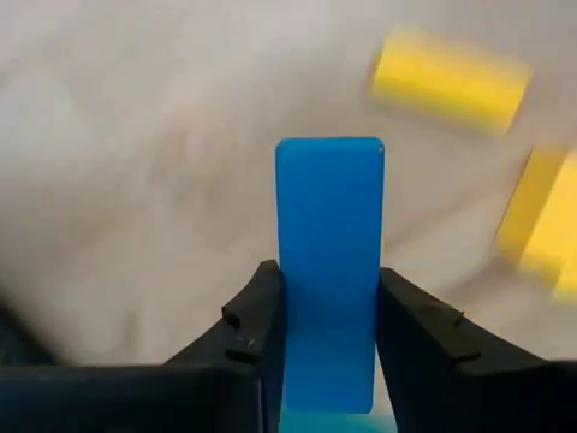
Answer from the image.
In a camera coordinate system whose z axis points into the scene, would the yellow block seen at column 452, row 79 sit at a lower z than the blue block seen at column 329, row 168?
no

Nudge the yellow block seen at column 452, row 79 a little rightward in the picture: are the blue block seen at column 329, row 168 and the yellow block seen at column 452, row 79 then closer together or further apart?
further apart

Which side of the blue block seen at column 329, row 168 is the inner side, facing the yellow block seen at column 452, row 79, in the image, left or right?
right

